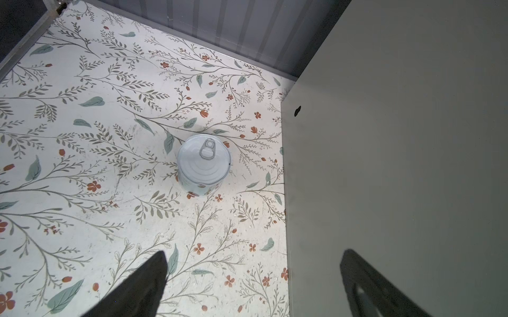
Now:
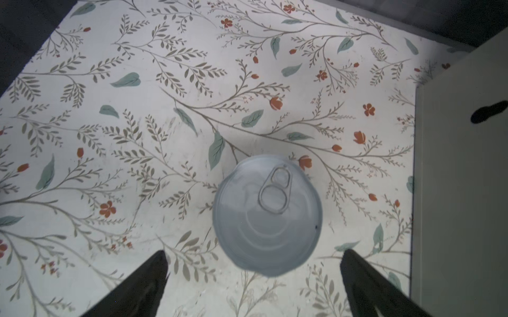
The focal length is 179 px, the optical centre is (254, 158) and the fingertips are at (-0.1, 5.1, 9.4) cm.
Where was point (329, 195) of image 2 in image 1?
[241, 160]
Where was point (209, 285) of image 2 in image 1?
[175, 218]
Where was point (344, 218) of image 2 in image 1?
[249, 171]
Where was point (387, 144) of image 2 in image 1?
[268, 132]
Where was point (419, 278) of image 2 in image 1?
[289, 194]
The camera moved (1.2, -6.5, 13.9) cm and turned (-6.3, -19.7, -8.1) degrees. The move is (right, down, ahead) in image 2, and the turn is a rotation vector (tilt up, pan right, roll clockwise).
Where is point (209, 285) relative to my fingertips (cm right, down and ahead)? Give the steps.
Match in image 1: (175, 218)
Lens distortion: small
With the camera's turn undone = (175, 218) rotated by (6.3, 19.7, 8.1) degrees = (237, 186)
Parallax in y = 186 - 285 = -99 px
Pixels from centre = 186 - 158 = 28 px
Depth = (focal length * move down - pixels from centre * move ahead) / parallax = (179 * (-6.5) - 28 * 13.9) / (-99) = (-1163.5 - 389.2) / (-99) = -1552.7 / (-99) = 15.7 cm
Right of the camera: about -4.0 cm
Down from the camera: about 10.5 cm
Offset = (right, down, depth) - fingertips = (-4.0, 10.5, 15.7) - (-0.1, 5.1, 9.4) = (-3.9, 5.4, 6.3) cm
Between the fingers? no
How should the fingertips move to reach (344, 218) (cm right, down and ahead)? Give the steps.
Match in image 1: (249, 171)
Lens distortion: small
With the camera's turn undone = (249, 171) rotated by (6.3, 19.7, 8.1) degrees = (312, 155)
Parallax in y = 155 - 218 = -63 px
Pixels from centre = 155 - 158 = -3 px
Depth = (focal length * move down - pixels from centre * move ahead) / parallax = (179 * (-6.5) - (-3) * 13.9) / (-63) = (-1163.5 - (-41.7)) / (-63) = -1121.8 / (-63) = 17.8 cm
Right of the camera: about 9.0 cm
Down from the camera: about 5.6 cm
Offset = (right, down, depth) - fingertips = (9.0, 5.6, 17.8) - (-0.1, 5.1, 9.4) = (9.1, 0.5, 8.4) cm
Between the fingers? no
